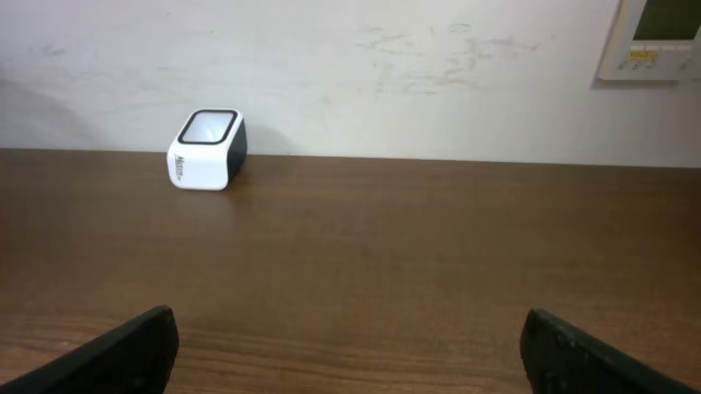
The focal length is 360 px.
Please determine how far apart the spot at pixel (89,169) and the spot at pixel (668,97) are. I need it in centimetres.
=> The distance is about 93.9 cm.
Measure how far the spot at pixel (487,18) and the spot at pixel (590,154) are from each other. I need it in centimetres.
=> About 29.5 cm, straight-line.
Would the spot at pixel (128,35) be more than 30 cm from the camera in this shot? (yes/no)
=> Yes
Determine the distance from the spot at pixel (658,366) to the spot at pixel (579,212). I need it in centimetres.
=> My estimate is 23.5 cm.
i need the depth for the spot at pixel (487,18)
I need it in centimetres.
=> It's about 50.9 cm away.
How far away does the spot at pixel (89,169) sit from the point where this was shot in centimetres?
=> Roughly 60.0 cm.
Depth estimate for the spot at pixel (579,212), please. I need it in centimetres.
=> Looks like 46.9 cm.
